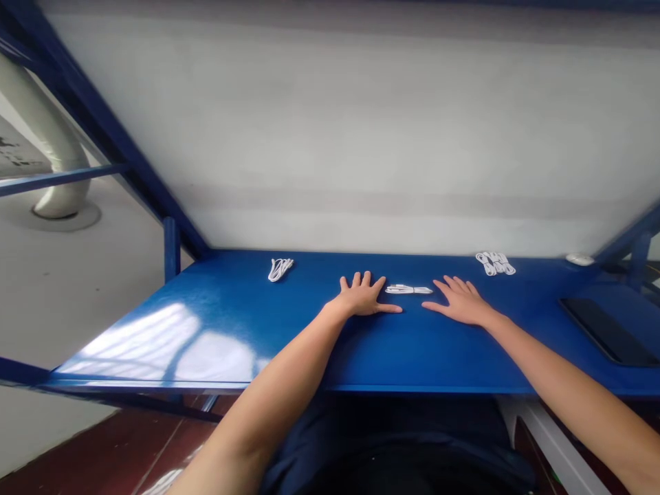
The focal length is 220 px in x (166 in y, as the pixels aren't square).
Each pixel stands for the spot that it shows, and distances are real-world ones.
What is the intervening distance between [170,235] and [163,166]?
217 mm

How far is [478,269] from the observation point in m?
0.515

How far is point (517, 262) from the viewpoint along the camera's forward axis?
54.5cm

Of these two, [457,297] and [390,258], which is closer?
[457,297]

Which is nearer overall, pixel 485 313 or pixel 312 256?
pixel 485 313

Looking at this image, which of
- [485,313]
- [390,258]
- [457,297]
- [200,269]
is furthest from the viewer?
[200,269]

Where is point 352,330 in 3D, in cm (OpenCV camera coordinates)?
(4.4, 19.8, 39.4)

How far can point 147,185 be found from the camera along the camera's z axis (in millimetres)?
584

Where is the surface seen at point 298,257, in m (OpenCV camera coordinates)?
(-0.077, 0.035, 0.628)

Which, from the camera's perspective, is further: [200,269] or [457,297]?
[200,269]

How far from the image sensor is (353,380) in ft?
1.014

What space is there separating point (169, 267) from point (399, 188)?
0.629 metres

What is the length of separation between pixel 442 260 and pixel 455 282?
119mm

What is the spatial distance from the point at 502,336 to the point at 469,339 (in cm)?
5.4

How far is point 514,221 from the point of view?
0.467 metres

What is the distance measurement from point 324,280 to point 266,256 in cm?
19.8

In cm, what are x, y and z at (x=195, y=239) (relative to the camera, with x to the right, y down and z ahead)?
(-34.0, -2.9, 67.0)

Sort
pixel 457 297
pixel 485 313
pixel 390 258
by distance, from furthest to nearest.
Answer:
pixel 390 258, pixel 457 297, pixel 485 313

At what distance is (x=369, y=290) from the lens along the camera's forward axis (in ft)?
1.452

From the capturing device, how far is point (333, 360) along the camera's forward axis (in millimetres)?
347

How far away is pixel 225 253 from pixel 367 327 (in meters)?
0.485

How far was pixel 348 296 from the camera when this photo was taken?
422 mm

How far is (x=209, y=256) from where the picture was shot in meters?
0.694
